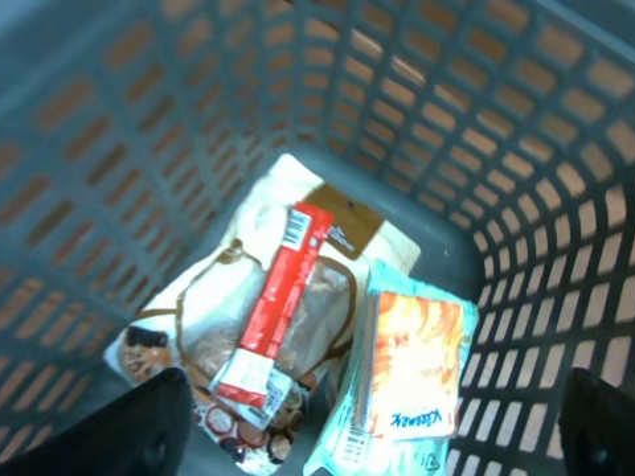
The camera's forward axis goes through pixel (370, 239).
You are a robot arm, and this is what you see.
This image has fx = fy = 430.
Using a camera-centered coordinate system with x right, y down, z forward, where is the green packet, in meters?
(-0.010, 0.120, 0.239)
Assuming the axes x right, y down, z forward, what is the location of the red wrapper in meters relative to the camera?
(-0.088, 0.095, 0.298)
